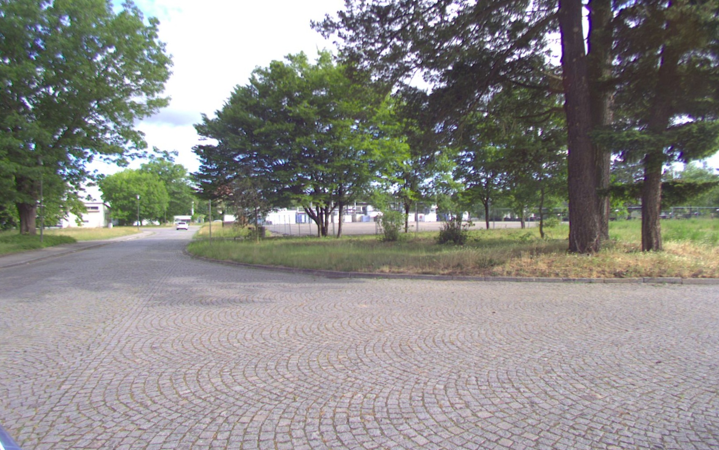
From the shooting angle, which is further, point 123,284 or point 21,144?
point 21,144

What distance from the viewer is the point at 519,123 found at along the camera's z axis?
60.6ft

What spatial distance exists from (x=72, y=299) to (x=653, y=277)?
42.9 ft

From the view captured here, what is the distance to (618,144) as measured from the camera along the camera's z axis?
11.6m

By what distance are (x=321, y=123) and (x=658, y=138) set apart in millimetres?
19261

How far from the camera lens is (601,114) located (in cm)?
1536

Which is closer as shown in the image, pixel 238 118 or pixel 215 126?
pixel 238 118

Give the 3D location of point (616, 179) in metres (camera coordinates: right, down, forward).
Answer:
(9.71, -1.68, 17.16)

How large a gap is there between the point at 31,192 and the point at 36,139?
6.18 m

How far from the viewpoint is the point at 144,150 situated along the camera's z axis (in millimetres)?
30721

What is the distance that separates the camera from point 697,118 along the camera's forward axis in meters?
12.2

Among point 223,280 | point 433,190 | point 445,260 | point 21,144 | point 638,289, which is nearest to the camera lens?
point 638,289

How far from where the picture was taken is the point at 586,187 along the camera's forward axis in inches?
484

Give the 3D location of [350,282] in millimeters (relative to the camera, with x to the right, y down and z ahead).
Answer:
(-262, 1546, 12294)

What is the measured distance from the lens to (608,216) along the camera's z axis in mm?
15302

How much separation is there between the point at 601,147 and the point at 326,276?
8.44 meters

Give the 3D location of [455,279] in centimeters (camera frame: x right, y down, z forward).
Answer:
(247, 135, 1161)

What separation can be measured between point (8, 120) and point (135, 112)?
22.0 ft

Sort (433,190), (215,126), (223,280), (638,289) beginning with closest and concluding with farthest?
(638,289), (223,280), (215,126), (433,190)

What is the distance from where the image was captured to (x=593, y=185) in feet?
40.3

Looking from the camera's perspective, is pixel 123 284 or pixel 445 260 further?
pixel 445 260

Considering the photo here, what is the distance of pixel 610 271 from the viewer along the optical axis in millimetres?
11318

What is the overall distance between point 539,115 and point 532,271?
9.26 meters
